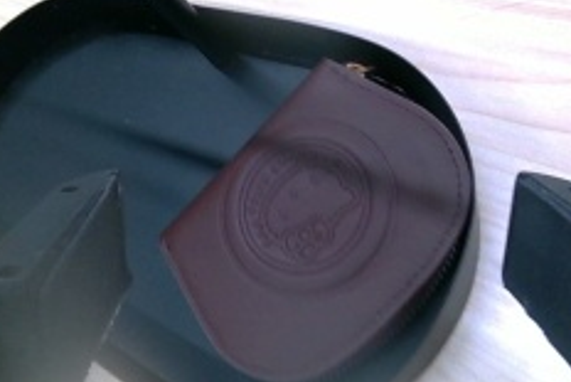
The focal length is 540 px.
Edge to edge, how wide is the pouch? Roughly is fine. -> About 106 mm.
